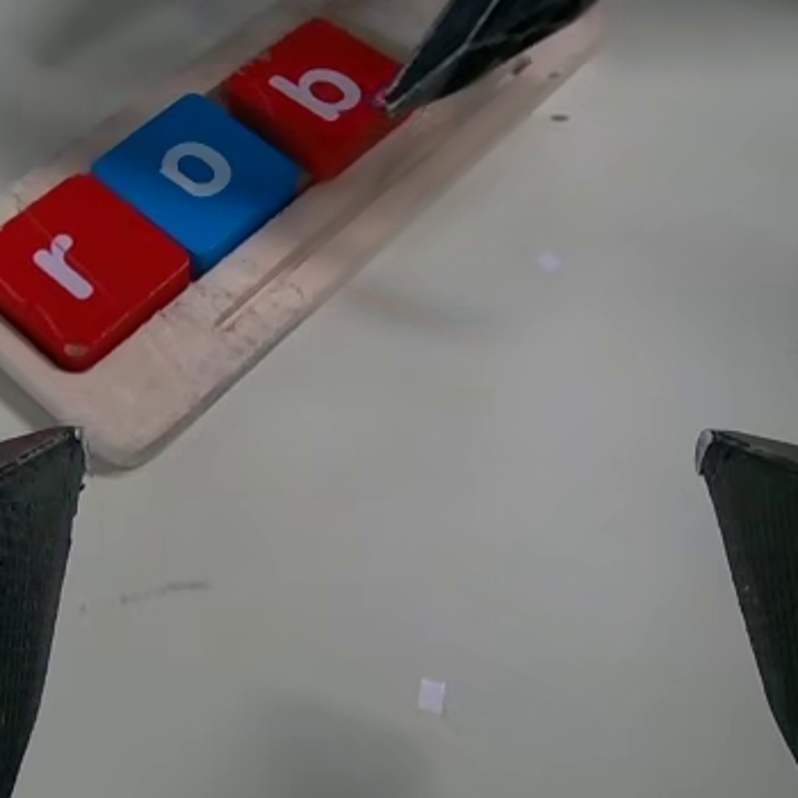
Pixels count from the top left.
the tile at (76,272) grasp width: 1.3 inches
